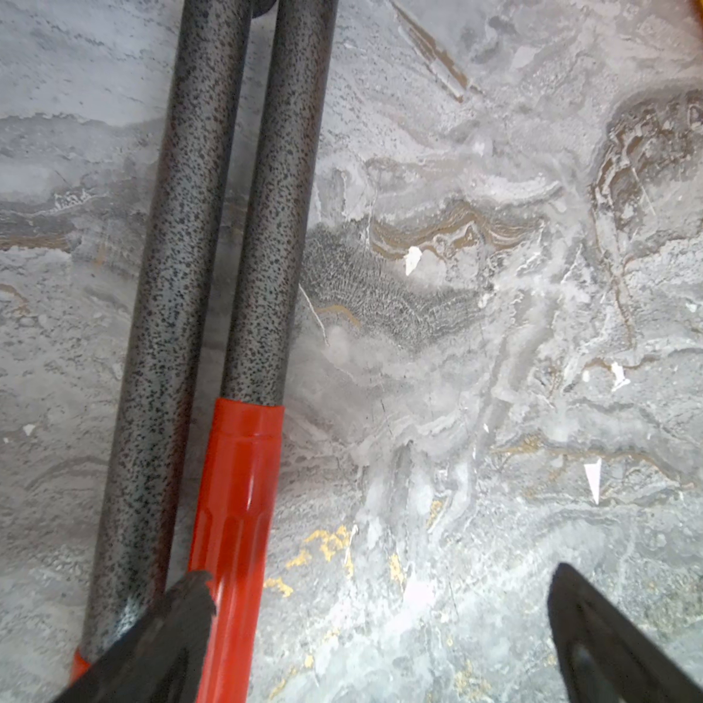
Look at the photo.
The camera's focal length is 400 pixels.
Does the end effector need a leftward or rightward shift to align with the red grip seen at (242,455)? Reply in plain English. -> Relative to the end effector, the red grip seen at (242,455) falls on the left.
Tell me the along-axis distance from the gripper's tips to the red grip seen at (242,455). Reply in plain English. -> The axial distance from the jaws to the red grip seen at (242,455) is 4 cm.
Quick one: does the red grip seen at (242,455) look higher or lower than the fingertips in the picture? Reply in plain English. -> The red grip seen at (242,455) is higher in the picture.
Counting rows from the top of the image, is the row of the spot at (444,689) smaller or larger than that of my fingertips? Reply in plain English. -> The row number is larger for the spot at (444,689).
